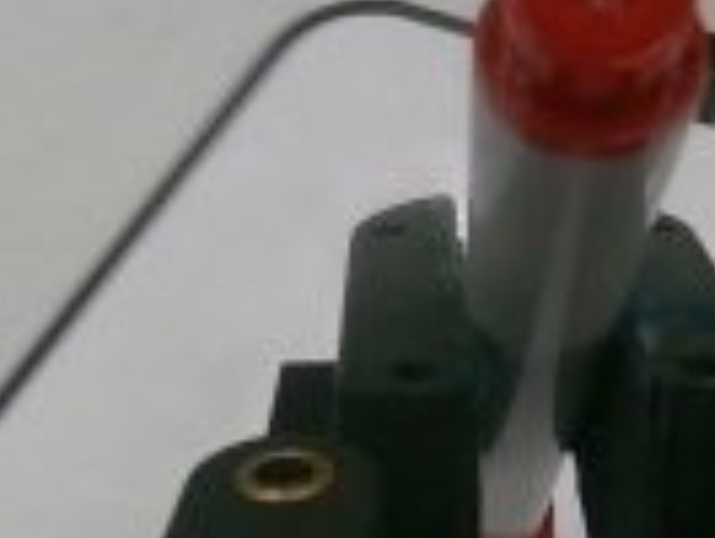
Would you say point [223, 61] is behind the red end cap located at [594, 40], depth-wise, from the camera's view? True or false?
True.

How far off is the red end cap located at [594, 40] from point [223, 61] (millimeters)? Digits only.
167

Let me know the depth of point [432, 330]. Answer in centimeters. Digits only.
8.9

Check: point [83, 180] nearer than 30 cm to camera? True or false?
True.

